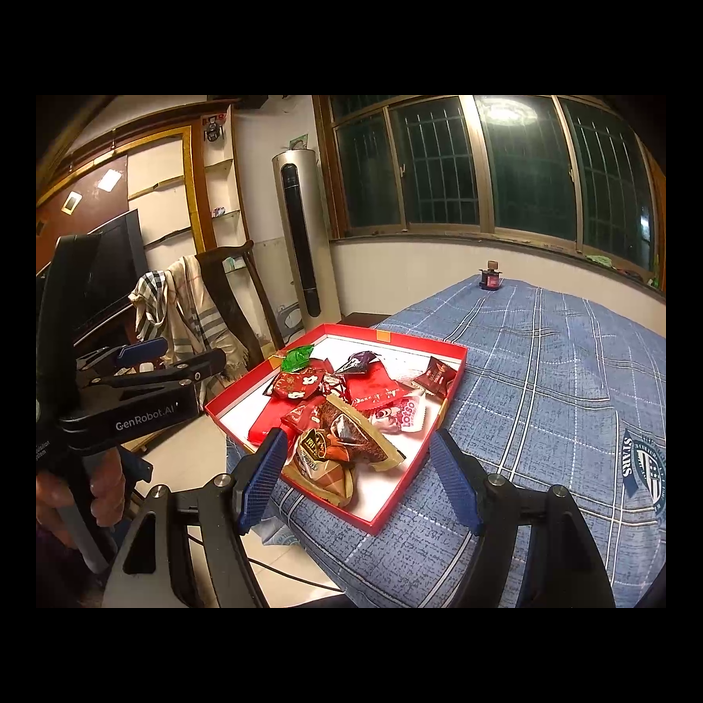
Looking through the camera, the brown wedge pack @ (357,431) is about 19cm away.
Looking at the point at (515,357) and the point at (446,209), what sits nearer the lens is the point at (515,357).
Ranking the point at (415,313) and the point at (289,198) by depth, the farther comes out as the point at (289,198).
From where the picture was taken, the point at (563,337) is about 31cm away.
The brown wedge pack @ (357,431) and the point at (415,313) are 38cm apart.
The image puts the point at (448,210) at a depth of 141cm.
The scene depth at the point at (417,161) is 131cm.
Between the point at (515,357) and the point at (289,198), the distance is 191cm.
